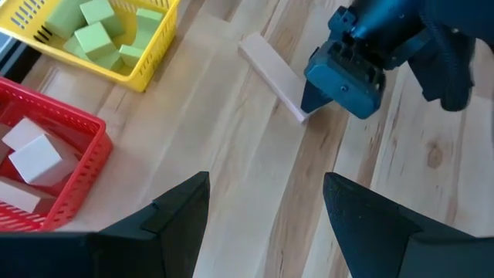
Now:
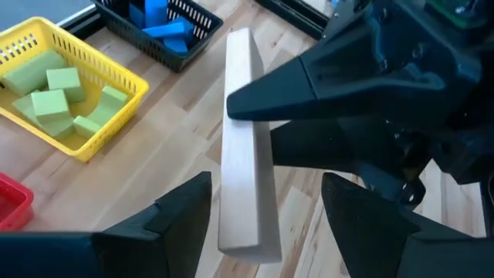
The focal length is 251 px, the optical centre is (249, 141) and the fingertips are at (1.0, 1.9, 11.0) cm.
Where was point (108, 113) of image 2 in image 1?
[148, 35]
